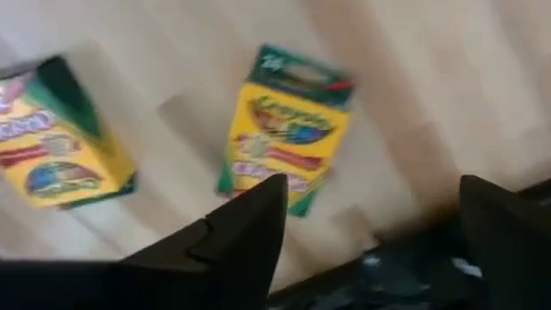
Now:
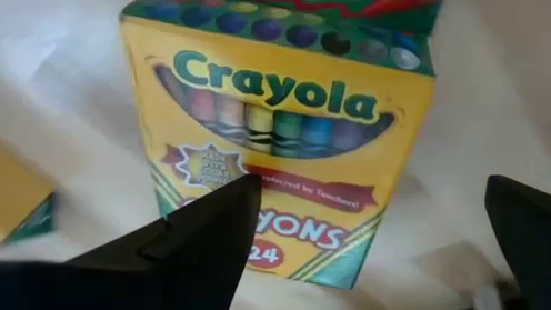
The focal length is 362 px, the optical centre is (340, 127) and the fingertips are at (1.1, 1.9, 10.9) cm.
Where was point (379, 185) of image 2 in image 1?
[324, 157]
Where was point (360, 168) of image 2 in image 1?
[317, 150]
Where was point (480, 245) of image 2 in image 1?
[364, 209]
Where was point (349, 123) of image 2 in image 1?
[317, 129]
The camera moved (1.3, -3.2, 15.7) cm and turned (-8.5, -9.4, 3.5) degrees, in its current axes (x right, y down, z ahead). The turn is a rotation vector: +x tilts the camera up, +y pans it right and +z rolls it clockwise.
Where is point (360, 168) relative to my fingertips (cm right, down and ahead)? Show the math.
Match in image 1: (317, 150)
Lens distortion: small
Without the rotation = (317, 150) rotated by (8.5, 9.4, -3.5) degrees = (376, 96)
Disparity in y = 96 - 168 = -72 px
Pixels from centre = 96 - 127 = -31 px
Depth = (focal length · move down - pixels from centre · move ahead) / disparity = (362 · (-3.2) - (-31) · 15.7) / (-72) = (-1158.4 - (-486.7)) / (-72) = -671.7 / (-72) = 9.3 cm
Right of the camera = (x - centre x) · depth / focal length = (360 - 340) · 9.3 / 362 = 0.5 cm
Down from the camera = (y - centre y) · depth / focal length = (168 - 127) · 9.3 / 362 = 1.1 cm
Offset = (right, down, depth) - fingertips = (0.5, 1.1, 9.3) - (1.1, 1.9, 10.9) = (-0.6, -0.8, -1.6) cm
Would the fingertips close on that exact spot? maybe
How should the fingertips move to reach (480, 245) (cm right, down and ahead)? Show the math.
Match in image 1: (364, 209)
Lens distortion: small
Without the rotation = (364, 209) rotated by (8.5, 9.4, -3.5) degrees = (427, 152)
Disparity in y = 152 - 245 = -93 px
Pixels from centre = 152 - 127 = 25 px
Depth = (focal length · move down - pixels from centre · move ahead) / disparity = (362 · (-3.2) - 25 · 15.7) / (-93) = (-1158.4 - 392.5) / (-93) = -1550.9 / (-93) = 16.7 cm
Right of the camera = (x - centre x) · depth / focal length = (480 - 340) · 16.7 / 362 = 6.5 cm
Down from the camera = (y - centre y) · depth / focal length = (245 - 127) · 16.7 / 362 = 5.4 cm
Offset = (right, down, depth) - fingertips = (6.5, 5.4, 16.7) - (1.1, 1.9, 10.9) = (5.4, 3.5, 5.8) cm
Would the fingertips close on that exact spot? no
